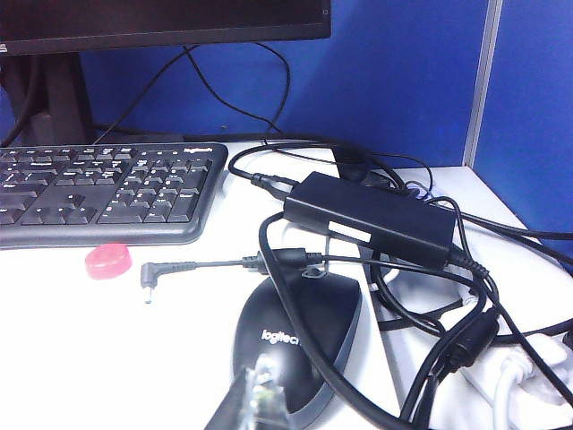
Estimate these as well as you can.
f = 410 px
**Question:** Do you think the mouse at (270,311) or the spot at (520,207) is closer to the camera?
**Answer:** The mouse at (270,311)

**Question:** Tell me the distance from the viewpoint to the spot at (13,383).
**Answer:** Roughly 22.0 centimetres

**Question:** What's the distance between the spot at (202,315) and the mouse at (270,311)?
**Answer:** Roughly 7.2 centimetres

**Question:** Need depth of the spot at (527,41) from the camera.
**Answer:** Roughly 42.3 centimetres

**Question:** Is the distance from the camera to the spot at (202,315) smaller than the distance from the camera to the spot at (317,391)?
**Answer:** Nope

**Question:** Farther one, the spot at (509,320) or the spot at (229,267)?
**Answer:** The spot at (229,267)

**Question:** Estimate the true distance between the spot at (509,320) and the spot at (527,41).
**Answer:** Roughly 31.8 centimetres

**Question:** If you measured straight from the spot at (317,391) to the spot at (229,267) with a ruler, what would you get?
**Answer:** Roughly 13.8 centimetres

